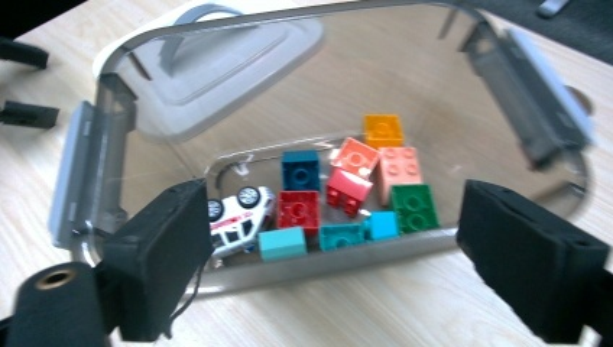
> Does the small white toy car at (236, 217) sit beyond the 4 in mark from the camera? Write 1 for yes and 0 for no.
1
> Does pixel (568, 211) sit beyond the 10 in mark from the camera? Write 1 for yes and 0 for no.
0
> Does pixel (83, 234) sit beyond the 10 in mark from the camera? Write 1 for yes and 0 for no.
0
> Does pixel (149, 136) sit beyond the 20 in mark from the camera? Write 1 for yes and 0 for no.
0
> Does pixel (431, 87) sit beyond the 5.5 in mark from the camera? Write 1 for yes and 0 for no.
1
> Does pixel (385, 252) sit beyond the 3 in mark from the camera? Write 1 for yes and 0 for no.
1
